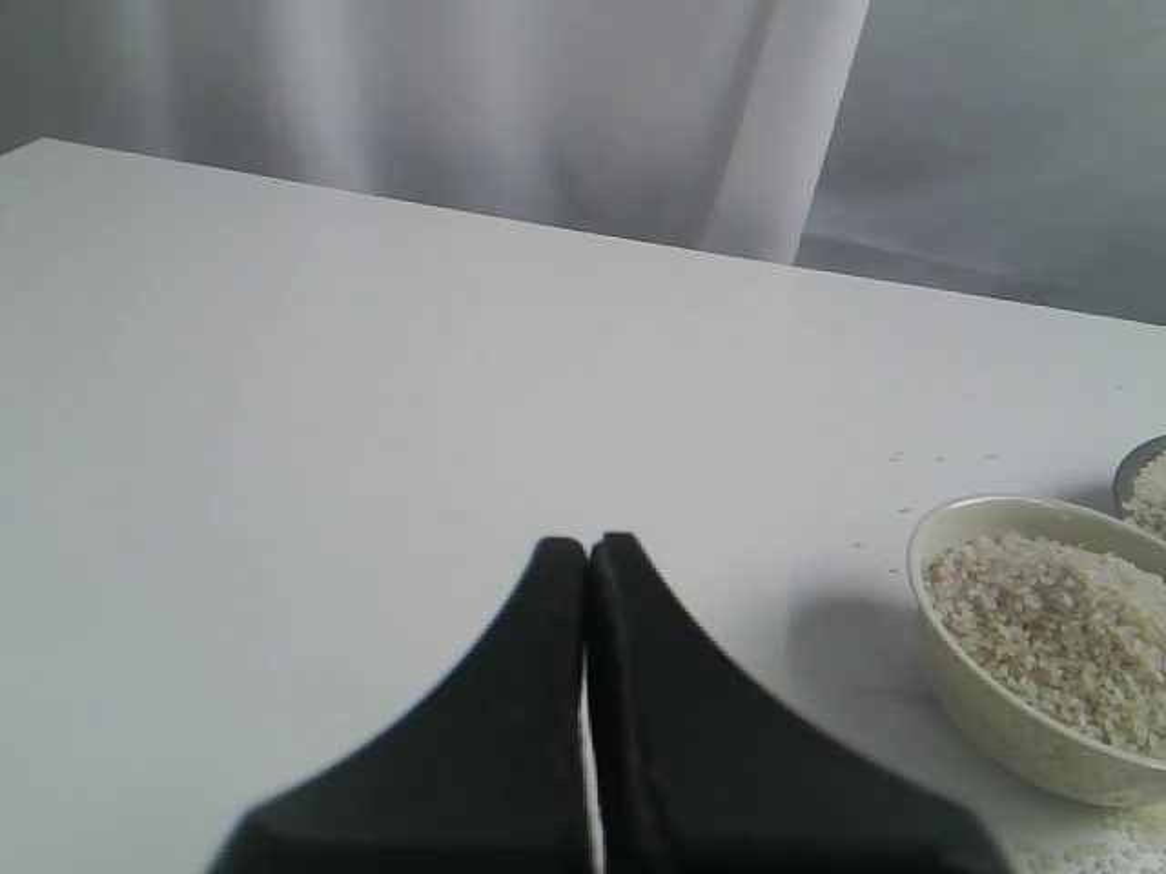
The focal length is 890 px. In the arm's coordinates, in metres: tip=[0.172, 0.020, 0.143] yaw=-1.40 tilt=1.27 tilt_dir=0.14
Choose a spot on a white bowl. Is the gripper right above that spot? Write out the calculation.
White bowl: pixel (993, 701)
Where the gripper would land: below the picture
Gap right in the picture: about 0.145 m
Gap up in the picture: about 0.091 m
Picture right, in the arm's axes = (cos(yaw), sin(yaw)) = (cos(-1.40), sin(-1.40)) = (0.170, -0.985)
Picture up, in the arm's axes = (-sin(yaw), cos(yaw)) = (0.985, 0.170)
Move = gap right * picture right + gap up * picture up = 0.145 * (0.170, -0.985) + 0.091 * (0.985, 0.170) = (0.114, -0.127) m
New position = tip + move = (0.172, 0.020) + (0.114, -0.127) = (0.286, -0.107) m
Length of the move = sqrt(0.114^2 + (-0.127)^2) = 0.171 m
Lined up (within 0.02 m)? 0.171 >= 0.02, so no
